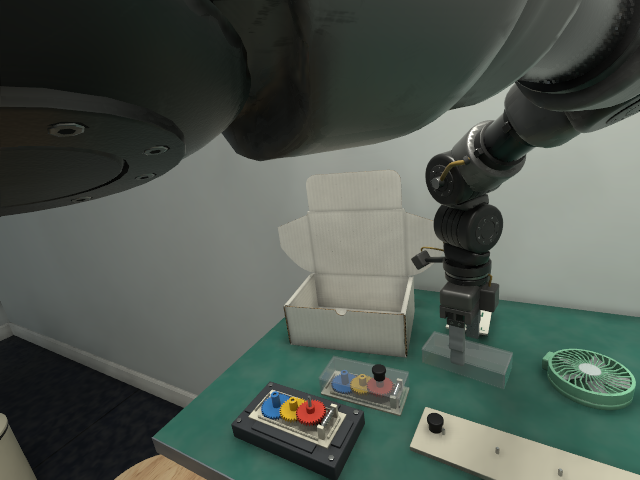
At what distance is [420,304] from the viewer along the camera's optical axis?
81.0 cm

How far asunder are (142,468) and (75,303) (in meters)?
1.376

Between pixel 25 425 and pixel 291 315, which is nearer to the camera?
pixel 291 315

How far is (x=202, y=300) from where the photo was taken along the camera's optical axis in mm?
1336

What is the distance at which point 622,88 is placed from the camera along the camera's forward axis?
8.00 inches

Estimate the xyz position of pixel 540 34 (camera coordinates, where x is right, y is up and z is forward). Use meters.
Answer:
(0.067, 0.063, 0.107)

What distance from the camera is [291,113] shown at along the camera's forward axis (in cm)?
8.2

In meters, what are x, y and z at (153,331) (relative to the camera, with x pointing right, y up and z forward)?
(-0.755, -0.415, 1.594)

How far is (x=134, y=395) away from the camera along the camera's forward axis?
1791 mm

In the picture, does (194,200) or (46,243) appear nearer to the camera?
(194,200)

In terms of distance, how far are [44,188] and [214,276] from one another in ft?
4.059

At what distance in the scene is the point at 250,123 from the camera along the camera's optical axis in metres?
0.099

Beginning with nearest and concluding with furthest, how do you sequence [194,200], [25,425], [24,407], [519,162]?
[519,162]
[194,200]
[25,425]
[24,407]

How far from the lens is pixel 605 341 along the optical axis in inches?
24.40

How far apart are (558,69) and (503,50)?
106 millimetres

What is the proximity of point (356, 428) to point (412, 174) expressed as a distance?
537 mm

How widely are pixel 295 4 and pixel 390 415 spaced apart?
566 mm

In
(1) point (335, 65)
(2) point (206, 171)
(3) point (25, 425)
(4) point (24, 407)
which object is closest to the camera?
(1) point (335, 65)

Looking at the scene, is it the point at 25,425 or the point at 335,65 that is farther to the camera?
the point at 25,425

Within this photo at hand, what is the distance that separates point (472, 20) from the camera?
0.237 feet

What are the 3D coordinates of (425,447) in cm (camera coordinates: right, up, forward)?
(13.7, -27.0, 45.7)

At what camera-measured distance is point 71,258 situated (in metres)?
1.744

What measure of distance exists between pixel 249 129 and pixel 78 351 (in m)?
2.522
